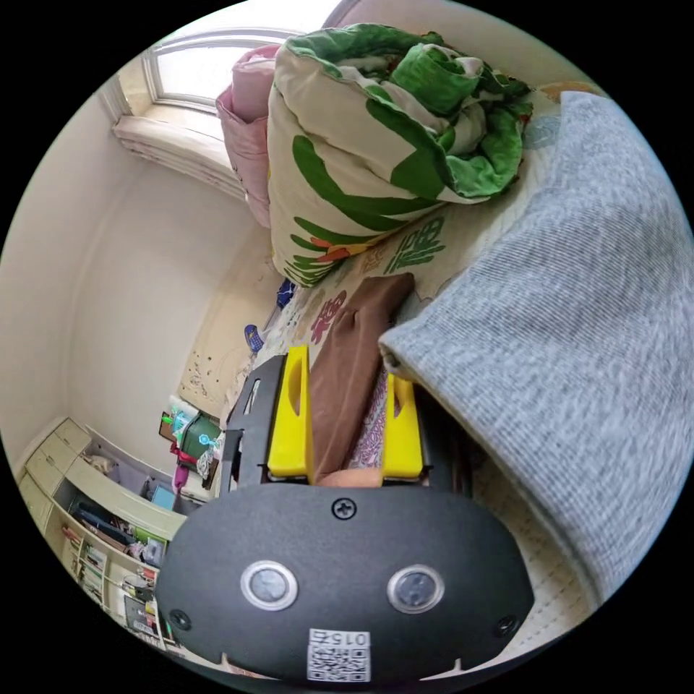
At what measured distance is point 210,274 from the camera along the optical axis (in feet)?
6.98

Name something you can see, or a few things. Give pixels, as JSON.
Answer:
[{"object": "bed sheet", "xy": [416, 249]}]

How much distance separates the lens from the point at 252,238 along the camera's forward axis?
219.5 cm

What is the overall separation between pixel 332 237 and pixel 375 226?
0.370ft

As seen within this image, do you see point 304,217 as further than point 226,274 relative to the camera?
No

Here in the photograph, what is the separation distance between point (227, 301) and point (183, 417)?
5.338 feet

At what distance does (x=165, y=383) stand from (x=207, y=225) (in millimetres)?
2175

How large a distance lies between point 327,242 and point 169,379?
299.5cm

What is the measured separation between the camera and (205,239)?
2003 millimetres

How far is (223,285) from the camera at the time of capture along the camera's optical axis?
2.20 meters

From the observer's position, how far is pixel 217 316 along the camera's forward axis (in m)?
2.24

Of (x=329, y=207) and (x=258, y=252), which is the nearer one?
(x=329, y=207)

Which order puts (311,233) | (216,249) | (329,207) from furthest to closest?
1. (216,249)
2. (311,233)
3. (329,207)

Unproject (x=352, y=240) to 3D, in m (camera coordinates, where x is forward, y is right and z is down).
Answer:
(0.425, 0.017, -0.249)

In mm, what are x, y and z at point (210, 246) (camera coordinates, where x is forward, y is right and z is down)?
(2046, -1692, -1308)

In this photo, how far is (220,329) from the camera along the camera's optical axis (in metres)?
2.27

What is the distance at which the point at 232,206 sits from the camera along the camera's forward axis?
2.00 m

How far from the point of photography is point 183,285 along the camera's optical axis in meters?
2.04
